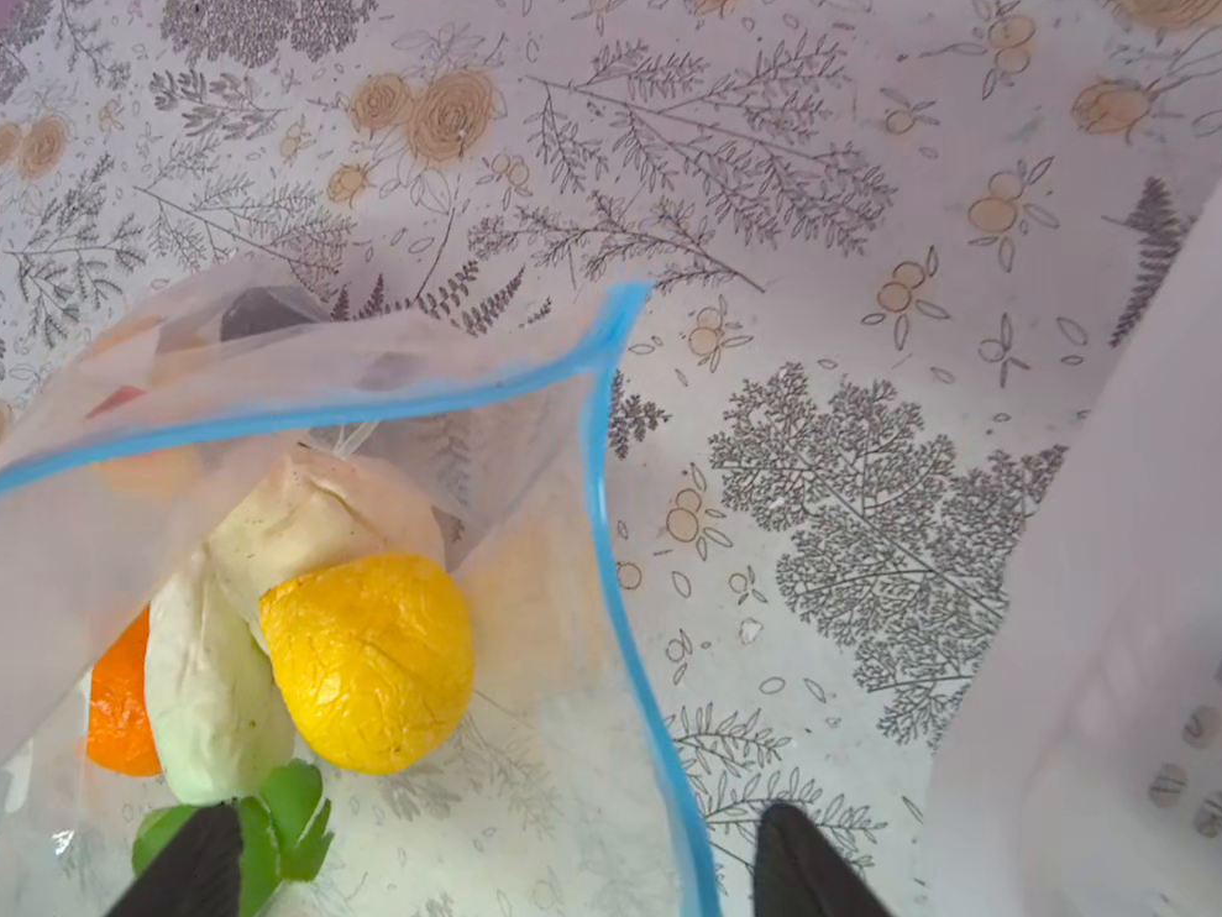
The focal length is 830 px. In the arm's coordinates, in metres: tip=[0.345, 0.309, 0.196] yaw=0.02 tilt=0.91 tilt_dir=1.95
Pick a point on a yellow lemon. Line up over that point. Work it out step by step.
Yellow lemon: pixel (372, 632)
Where the gripper would land: (738, 772)
Gap right in the picture ≈ -0.077 m
Gap up in the picture ≈ 0.035 m
Picture right, in the arm's axes = (cos(yaw), sin(yaw)) = (cos(0.02), sin(0.02)) = (1.000, 0.020)
Picture up, in the arm's axes = (-sin(yaw), cos(yaw)) = (-0.020, 1.000)
Move = gap right * picture right + gap up * picture up = -0.077 * (1.000, 0.020) + 0.035 * (-0.020, 1.000) = (-0.078, 0.033) m
Goal = tip + move = (0.345, 0.309) + (-0.078, 0.033) = (0.267, 0.342) m
Length of the move = sqrt((-0.078)^2 + 0.033^2) = 0.085 m
Lined up already (within 0.02 m)? 0.085 >= 0.02, so no
